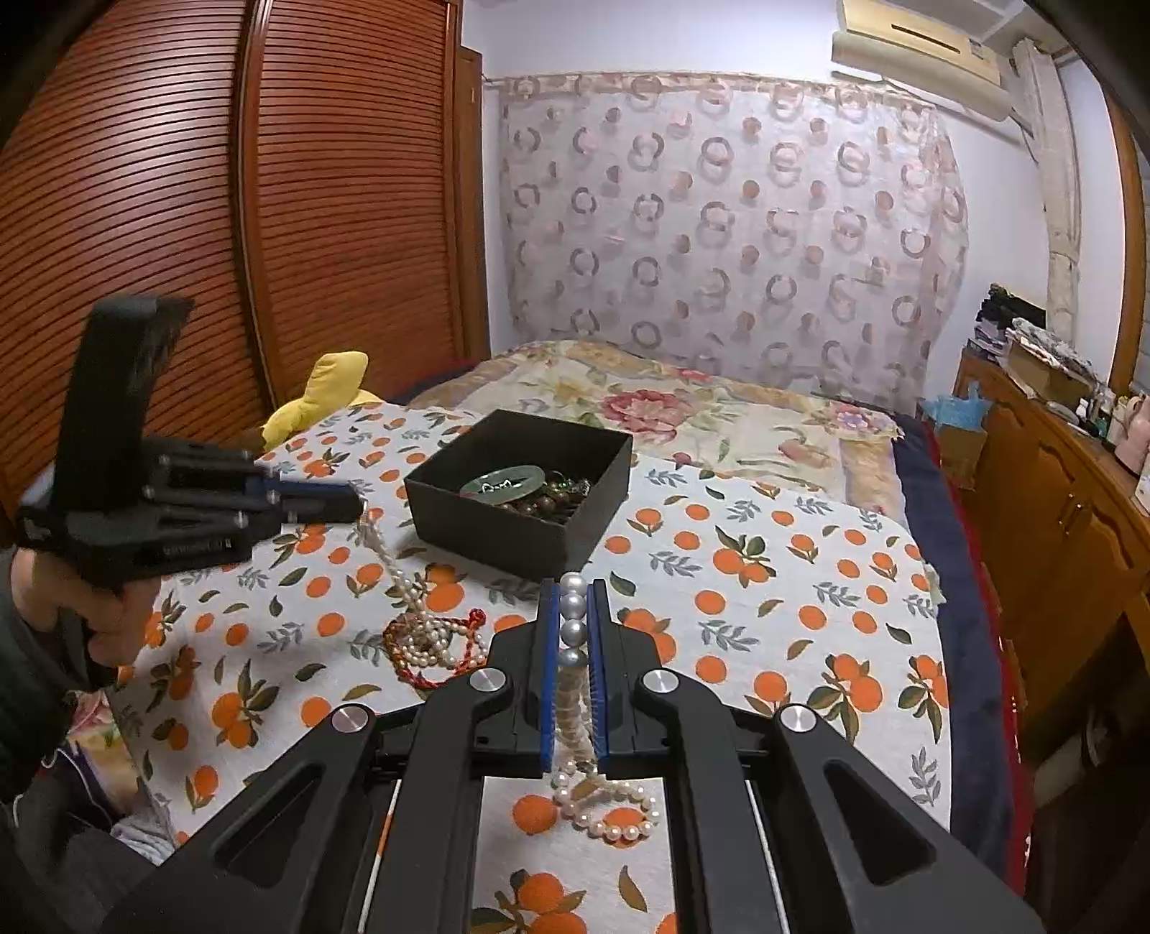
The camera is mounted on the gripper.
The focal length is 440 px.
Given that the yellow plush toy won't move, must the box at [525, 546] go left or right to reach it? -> left
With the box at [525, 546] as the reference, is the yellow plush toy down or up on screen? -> up
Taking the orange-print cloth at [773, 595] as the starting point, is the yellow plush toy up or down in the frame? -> up
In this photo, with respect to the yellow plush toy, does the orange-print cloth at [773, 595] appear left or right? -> right
